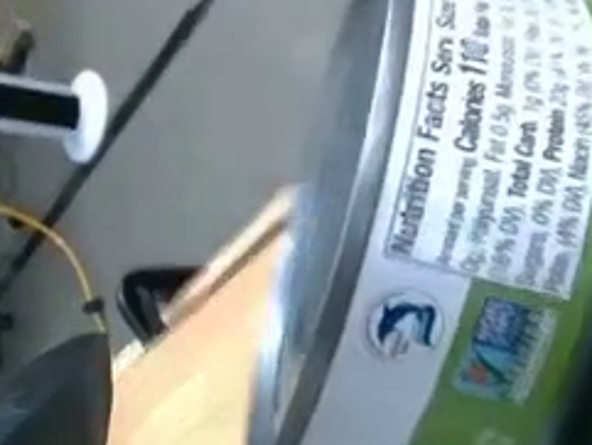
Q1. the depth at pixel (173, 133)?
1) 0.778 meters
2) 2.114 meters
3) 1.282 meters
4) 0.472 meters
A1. 2

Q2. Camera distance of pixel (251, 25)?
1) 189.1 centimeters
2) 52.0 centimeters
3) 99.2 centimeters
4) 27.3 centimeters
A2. 1

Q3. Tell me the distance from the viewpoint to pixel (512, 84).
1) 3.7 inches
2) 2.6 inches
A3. 1

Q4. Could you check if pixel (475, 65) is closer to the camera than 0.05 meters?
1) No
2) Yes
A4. 1

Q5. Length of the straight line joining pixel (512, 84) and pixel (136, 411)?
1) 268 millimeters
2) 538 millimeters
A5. 1

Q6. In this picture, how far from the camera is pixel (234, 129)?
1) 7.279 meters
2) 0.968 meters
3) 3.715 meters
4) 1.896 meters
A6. 4

